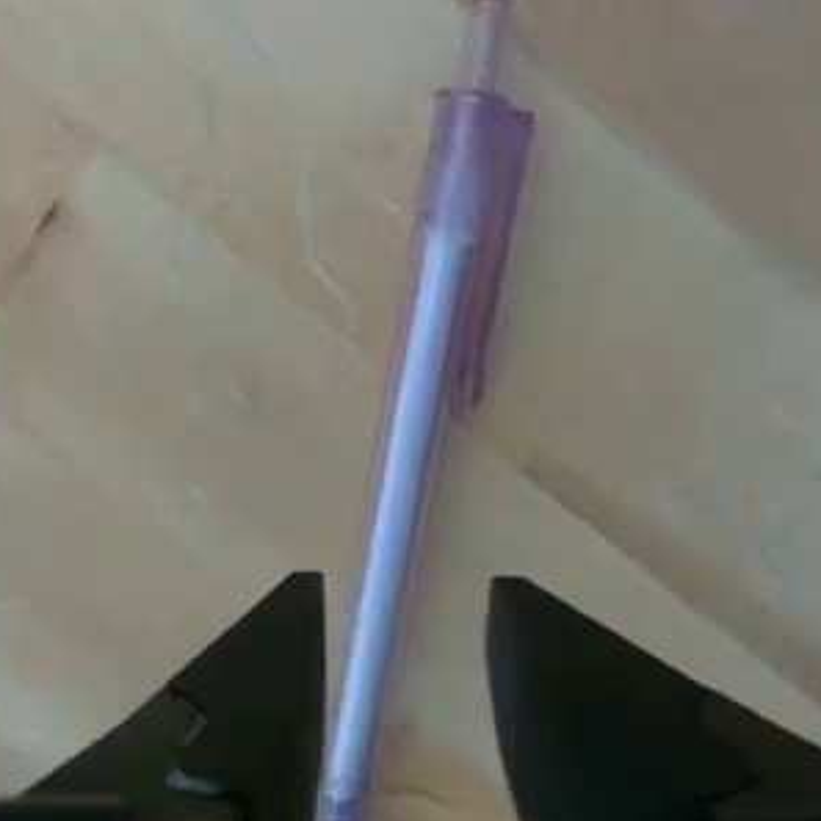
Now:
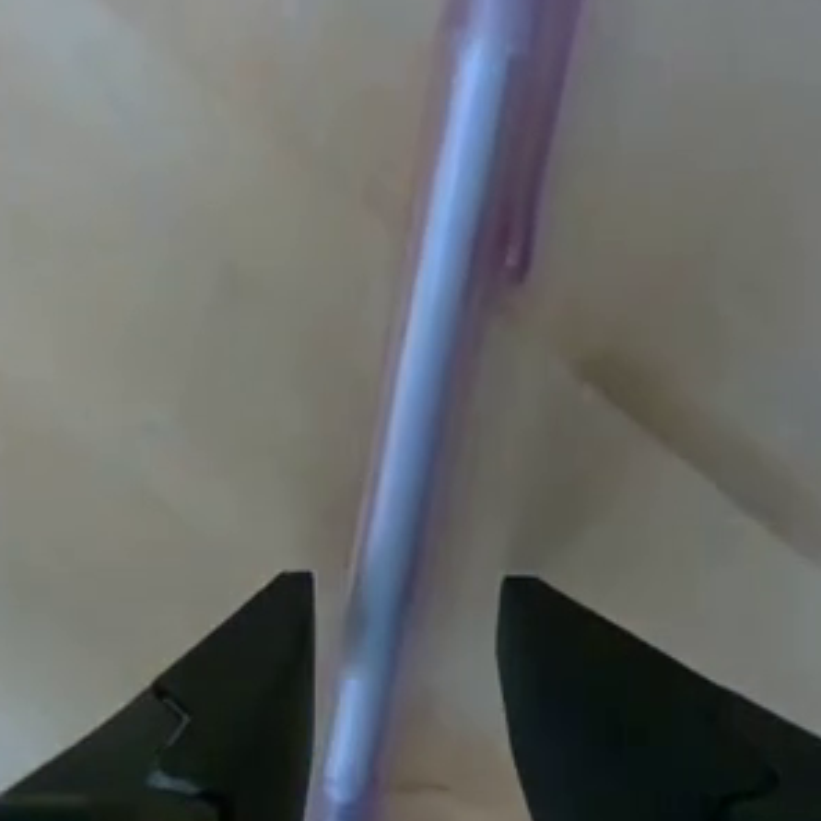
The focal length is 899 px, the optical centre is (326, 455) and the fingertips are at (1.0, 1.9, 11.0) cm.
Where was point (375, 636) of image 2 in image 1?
[371, 655]
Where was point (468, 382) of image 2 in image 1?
[441, 480]
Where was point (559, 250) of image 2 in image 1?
[508, 385]
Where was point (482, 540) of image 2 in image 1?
[453, 599]
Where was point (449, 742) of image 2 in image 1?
[428, 751]
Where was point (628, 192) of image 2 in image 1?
[560, 340]
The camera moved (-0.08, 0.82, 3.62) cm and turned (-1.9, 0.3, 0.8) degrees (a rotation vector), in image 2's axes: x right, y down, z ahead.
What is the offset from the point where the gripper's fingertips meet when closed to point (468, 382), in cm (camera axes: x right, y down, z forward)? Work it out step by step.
Same point in image 1: (441, 480)
Lens distortion: small
Without the rotation = (441, 480) rotated by (1.9, -0.3, -0.8) degrees = (436, 449)
Parallax in y = 449 − 382 = 67 px
Pixels from centre = 449 − 455 = -6 px
Depth = (focal length × move down − pixels from centre × move ahead) / parallax = (899 × 0.82 − (-6) × 3.62) / 67 = (737.18 − (-21.72)) / 67 = 758.9 / 67 = 11.3 cm
Right of the camera = (x − centre x) × depth / focal length = (468 − 326) × 11.3 / 899 = 1.8 cm
Down from the camera = (y − centre y) × depth / focal length = (382 − 455) × 11.3 / 899 = -0.9 cm
Offset = (right, down, depth) − fingertips = (1.8, -0.9, 11.3) − (1.0, 1.9, 11.0) = (0.8, -2.8, 0.3) cm
Between the fingers? no
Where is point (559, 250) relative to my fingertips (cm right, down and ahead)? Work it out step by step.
Same point in image 1: (508, 385)
Lens distortion: small
Without the rotation = (508, 385) rotated by (1.9, -0.3, -0.8) degrees = (502, 352)
Parallax in y = 352 − 250 = 102 px
Pixels from centre = 352 − 455 = -103 px
Depth = (focal length × move down − pixels from centre × move ahead) / parallax = (899 × 0.82 − (-103) × 3.62) / 102 = (737.18 − (-372.86)) / 102 = 1110.04 / 102 = 10.9 cm
Right of the camera = (x − centre x) × depth / focal length = (559 − 326) × 10.9 / 899 = 2.8 cm
Down from the camera = (y − centre y) × depth / focal length = (250 − 455) × 10.9 / 899 = -2.5 cm
Offset = (right, down, depth) − fingertips = (2.8, -2.5, 10.9) − (1.0, 1.9, 11.0) = (1.8, -4.4, -0.1) cm
Between the fingers? no
